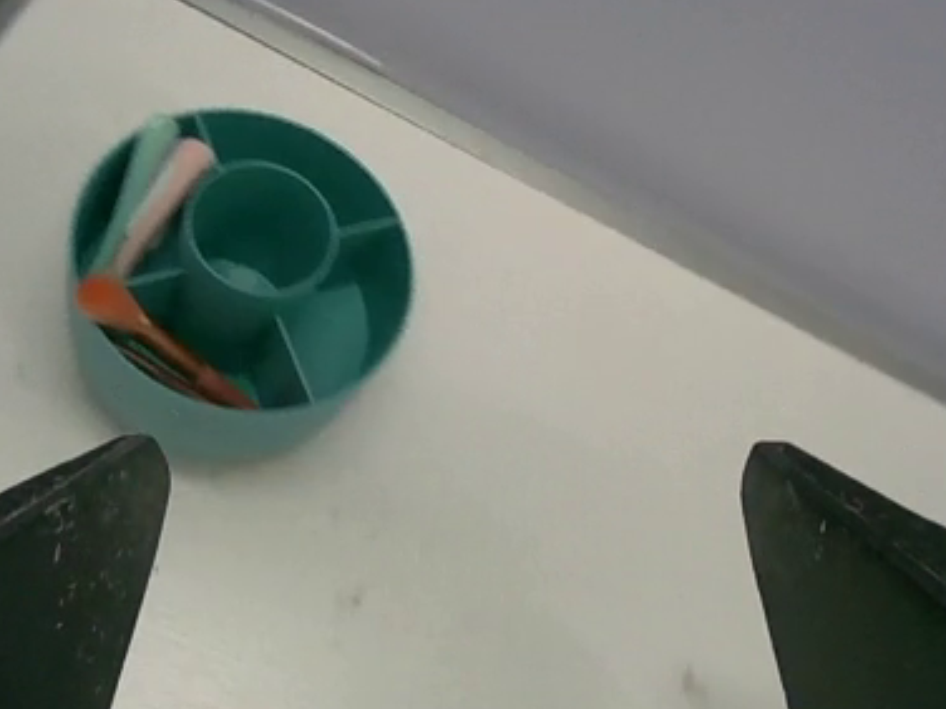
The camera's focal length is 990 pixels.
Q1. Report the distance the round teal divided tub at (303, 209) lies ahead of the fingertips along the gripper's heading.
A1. Something like 24.1 cm.

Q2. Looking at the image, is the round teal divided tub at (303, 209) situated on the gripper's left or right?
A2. Left for the round teal divided tub at (303, 209).

